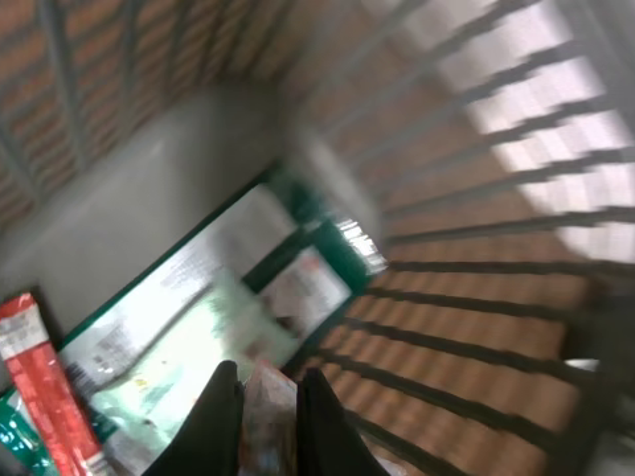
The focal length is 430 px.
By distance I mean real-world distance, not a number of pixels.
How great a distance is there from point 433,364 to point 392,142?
0.173m

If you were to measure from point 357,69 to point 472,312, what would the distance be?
0.192 m

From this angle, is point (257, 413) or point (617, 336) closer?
point (257, 413)

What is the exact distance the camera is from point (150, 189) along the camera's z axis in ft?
1.089

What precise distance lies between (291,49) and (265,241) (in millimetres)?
157

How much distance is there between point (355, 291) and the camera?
0.401 meters

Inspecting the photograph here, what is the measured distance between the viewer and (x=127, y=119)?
28.4 centimetres

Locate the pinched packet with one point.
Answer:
[271, 413]

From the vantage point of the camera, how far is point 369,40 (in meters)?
0.300

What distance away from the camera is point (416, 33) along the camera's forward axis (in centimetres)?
27.8

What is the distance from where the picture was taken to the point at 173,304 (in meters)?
0.326

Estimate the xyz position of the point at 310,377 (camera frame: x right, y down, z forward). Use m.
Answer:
(-0.002, 0.028, 0.085)

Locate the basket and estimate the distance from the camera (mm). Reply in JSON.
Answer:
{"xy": [475, 198], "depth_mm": 337}

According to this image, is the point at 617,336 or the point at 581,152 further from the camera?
the point at 581,152

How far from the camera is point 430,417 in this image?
0.254 m

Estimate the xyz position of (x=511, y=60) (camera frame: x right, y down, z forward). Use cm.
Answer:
(11.1, -10.3, 25.8)

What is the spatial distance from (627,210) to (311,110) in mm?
239

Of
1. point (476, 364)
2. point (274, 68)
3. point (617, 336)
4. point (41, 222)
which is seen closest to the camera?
point (617, 336)

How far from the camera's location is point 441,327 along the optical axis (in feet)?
1.005
